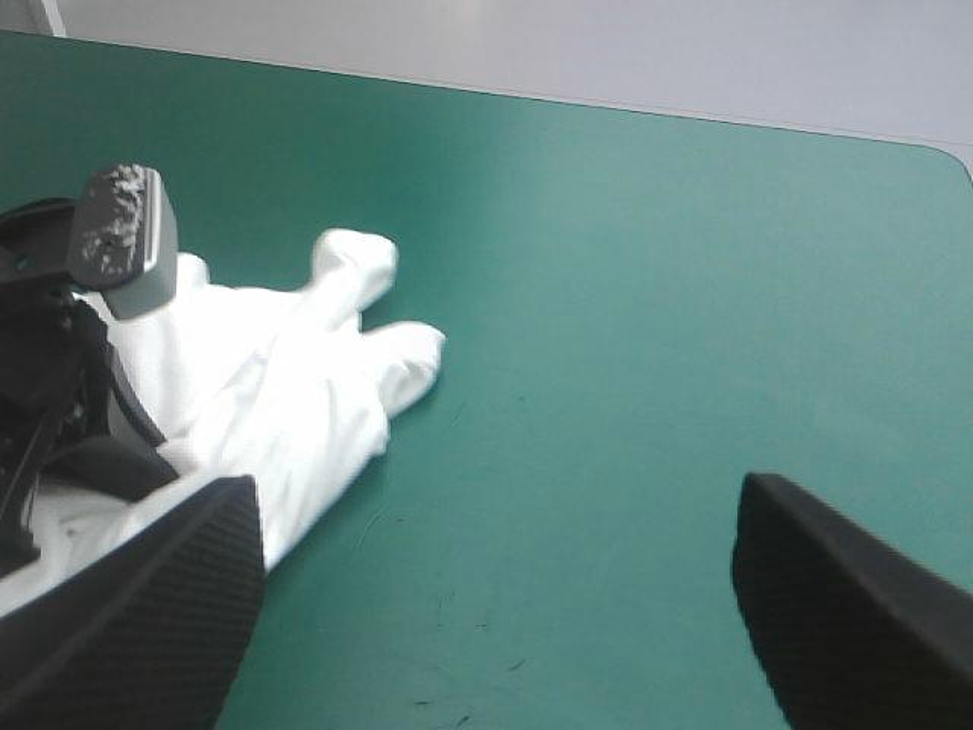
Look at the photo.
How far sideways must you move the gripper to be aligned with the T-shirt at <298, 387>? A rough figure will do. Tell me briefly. Maybe 11 cm to the left.
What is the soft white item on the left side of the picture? A crumpled white cloth
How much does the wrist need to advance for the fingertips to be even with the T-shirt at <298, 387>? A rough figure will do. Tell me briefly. That'd be 28 cm.
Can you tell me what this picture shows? A crumpled white cloth lies on a green table, with a black and grey robotic device over it on the left and two dark gripper fingers at the bottom.
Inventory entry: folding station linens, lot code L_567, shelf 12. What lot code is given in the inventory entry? The lot code is L_567.
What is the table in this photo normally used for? Putting things on
